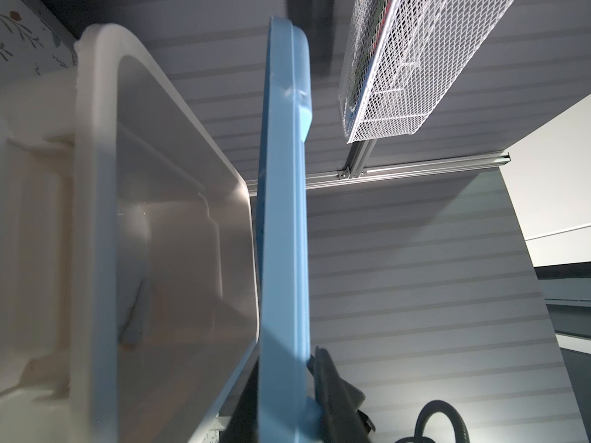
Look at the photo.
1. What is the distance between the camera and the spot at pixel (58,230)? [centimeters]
The depth is 10.9 cm.
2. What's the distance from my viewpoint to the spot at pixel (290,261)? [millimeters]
Around 68 mm.
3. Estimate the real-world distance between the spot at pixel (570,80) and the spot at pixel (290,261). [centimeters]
Straight line: 75.5 cm.
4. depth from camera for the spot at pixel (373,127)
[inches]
Maybe 14.2 in.
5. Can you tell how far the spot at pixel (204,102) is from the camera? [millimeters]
Roughly 467 mm.
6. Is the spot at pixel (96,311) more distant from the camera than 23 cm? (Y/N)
N.
